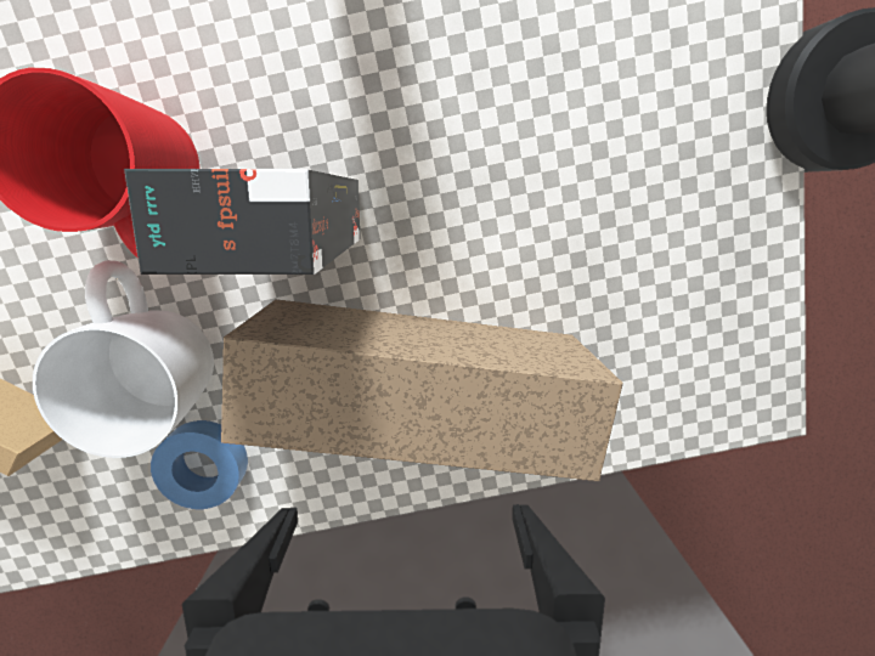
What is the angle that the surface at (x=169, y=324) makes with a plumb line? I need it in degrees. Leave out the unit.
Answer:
6
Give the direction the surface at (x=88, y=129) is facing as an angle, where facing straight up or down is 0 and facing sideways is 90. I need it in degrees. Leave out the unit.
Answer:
86
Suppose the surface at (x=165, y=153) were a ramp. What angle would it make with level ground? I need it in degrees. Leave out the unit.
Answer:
87
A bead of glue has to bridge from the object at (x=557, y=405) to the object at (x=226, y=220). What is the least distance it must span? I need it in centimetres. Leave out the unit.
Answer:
4
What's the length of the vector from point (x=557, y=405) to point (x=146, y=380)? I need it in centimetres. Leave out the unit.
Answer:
28
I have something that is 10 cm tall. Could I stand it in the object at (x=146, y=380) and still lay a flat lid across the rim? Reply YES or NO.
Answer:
NO
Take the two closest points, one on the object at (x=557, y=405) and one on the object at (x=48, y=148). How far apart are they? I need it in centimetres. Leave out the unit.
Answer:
5
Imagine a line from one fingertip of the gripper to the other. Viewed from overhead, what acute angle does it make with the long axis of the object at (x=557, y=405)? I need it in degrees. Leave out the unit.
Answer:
8
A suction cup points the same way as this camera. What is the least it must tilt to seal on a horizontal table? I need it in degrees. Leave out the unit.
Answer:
15
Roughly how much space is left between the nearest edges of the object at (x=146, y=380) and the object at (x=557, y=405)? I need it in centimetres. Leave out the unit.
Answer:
3
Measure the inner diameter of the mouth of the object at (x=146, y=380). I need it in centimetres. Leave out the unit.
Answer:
8
